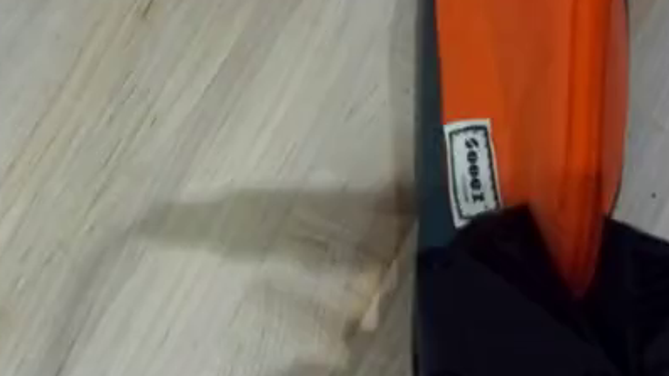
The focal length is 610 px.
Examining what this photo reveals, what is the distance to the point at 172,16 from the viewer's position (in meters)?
0.273

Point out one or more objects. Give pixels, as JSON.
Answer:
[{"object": "bag", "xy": [533, 71]}]

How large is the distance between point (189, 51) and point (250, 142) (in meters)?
0.048

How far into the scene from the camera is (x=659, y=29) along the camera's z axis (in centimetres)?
26.4

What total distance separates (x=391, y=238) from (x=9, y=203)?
0.516 ft

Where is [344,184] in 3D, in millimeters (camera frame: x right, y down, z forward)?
(5, -1, 262)

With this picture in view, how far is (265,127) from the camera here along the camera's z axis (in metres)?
0.266

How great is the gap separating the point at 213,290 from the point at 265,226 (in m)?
0.033

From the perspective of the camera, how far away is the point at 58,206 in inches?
10.46

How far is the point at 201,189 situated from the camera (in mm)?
264

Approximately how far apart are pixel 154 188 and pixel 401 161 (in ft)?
0.341

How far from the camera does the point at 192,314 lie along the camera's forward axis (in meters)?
0.258

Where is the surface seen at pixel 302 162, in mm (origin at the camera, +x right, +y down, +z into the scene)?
(-13, -11, 264)

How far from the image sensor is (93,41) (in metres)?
0.273

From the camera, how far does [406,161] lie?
10.33 inches
